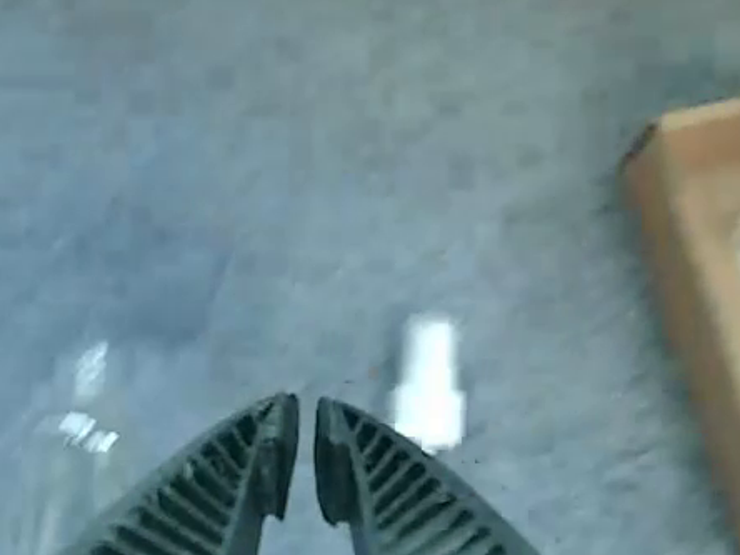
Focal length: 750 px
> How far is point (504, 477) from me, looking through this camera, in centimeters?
24.3
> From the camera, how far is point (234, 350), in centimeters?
25.6
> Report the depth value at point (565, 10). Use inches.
11.9
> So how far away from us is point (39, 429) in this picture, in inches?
9.8
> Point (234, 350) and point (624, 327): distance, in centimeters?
13.4
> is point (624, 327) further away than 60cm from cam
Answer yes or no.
no
